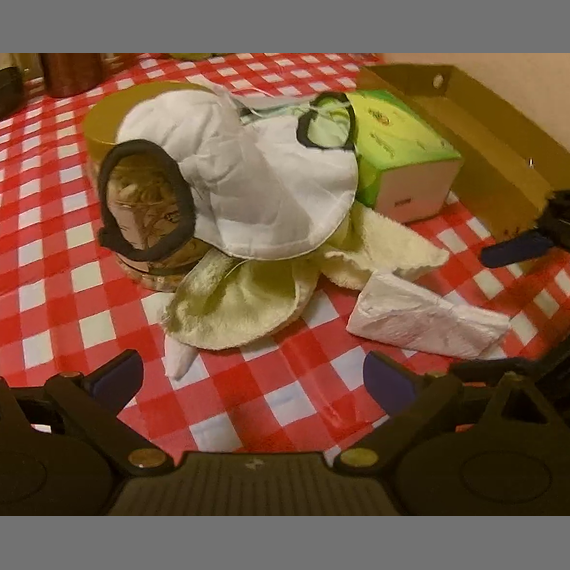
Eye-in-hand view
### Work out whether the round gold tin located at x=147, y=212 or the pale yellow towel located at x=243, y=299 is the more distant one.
pale yellow towel

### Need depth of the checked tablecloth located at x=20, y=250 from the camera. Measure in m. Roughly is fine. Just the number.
0.28

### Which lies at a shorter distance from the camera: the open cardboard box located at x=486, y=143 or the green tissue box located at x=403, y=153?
green tissue box

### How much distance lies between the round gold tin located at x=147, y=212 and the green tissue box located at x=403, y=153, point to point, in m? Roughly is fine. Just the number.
0.20

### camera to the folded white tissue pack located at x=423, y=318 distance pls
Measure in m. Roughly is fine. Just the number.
0.23

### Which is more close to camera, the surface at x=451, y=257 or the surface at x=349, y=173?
surface at x=349, y=173

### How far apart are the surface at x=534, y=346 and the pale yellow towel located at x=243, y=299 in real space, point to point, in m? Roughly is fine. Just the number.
0.26

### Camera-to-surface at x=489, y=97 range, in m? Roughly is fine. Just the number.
0.45

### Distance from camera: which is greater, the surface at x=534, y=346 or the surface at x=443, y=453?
surface at x=534, y=346

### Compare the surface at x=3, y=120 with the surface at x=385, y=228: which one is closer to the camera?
surface at x=385, y=228

